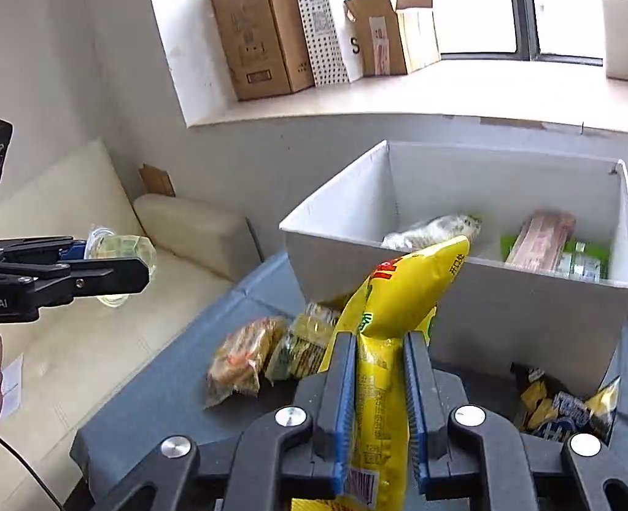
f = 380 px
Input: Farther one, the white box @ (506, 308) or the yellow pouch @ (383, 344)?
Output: Farther: the white box
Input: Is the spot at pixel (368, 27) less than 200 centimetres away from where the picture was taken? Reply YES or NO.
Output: YES.
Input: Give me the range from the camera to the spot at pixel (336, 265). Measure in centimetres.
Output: It's roughly 31.4 centimetres from the lens.
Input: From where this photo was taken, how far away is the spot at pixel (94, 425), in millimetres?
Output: It's 348 millimetres away.
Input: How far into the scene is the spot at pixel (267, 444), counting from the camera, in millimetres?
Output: Roughly 73 millimetres from the viewpoint.
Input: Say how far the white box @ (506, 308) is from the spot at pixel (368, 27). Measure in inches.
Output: The distance is about 31.5 inches.
